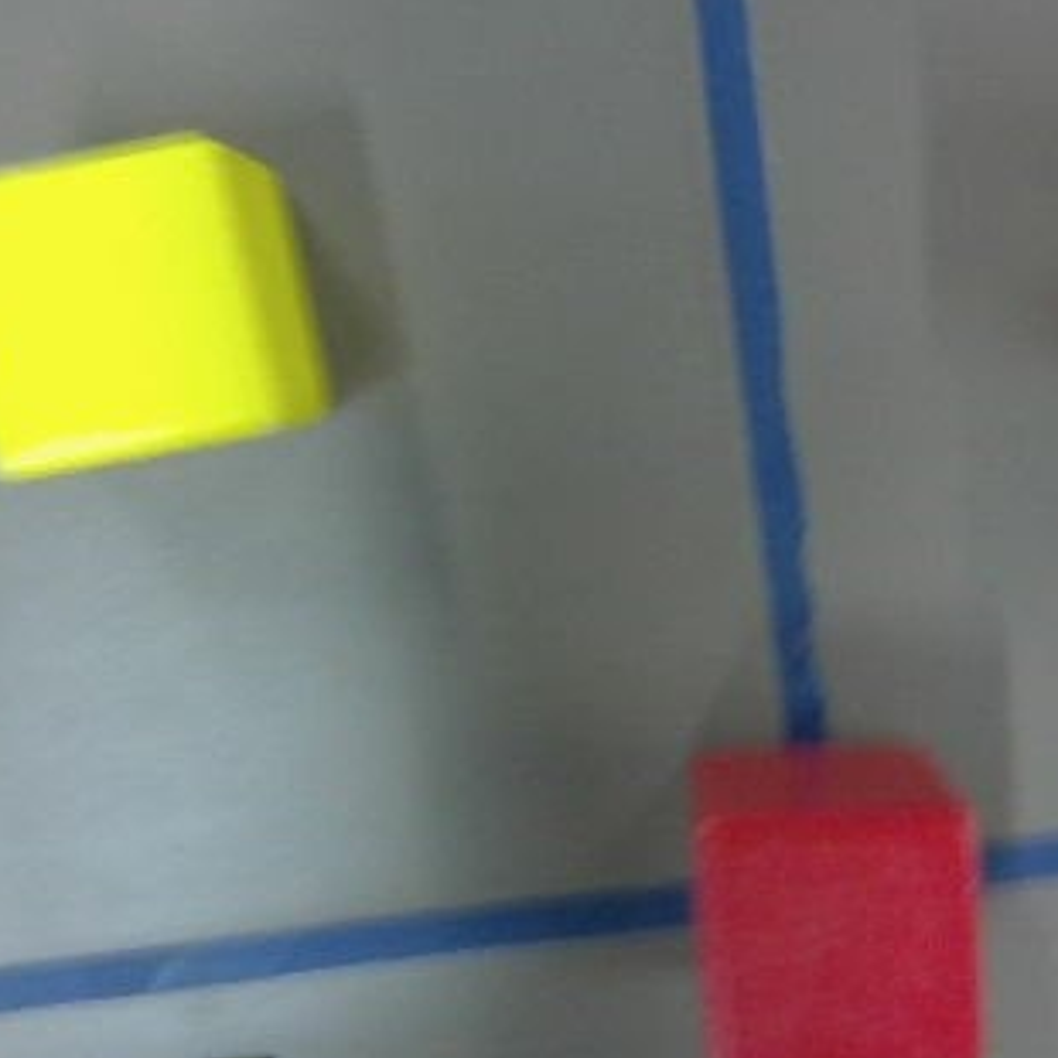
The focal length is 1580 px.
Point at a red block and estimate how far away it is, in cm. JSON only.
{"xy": [837, 851], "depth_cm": 29.2}
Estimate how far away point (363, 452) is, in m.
0.333
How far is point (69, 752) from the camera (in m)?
0.343
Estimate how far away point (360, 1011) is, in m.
0.352
